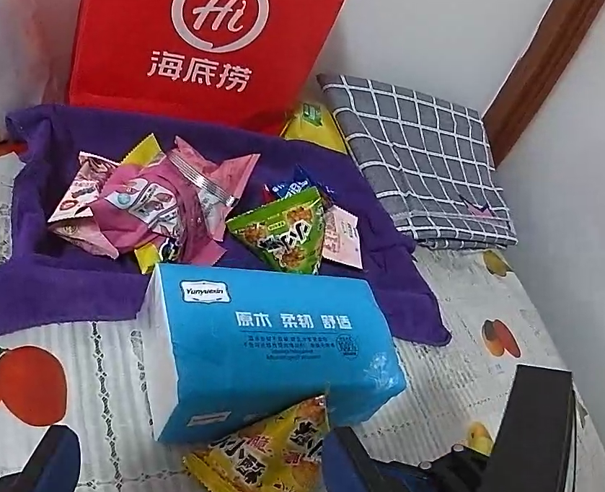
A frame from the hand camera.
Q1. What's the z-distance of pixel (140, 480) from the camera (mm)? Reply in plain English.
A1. Pixel (140, 480) is at a depth of 201 mm.

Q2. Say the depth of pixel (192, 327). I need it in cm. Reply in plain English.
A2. In camera coordinates, pixel (192, 327) has a depth of 21.9 cm.

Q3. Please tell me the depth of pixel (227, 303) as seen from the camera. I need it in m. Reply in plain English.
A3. The estimated depth of pixel (227, 303) from the camera is 0.239 m.

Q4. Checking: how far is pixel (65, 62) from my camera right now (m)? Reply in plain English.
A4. The z-distance from the camera to pixel (65, 62) is 0.397 m.

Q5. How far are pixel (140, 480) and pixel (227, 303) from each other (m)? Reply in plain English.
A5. The actual distance between pixel (140, 480) and pixel (227, 303) is close to 0.109 m.

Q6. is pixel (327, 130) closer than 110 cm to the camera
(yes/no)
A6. yes

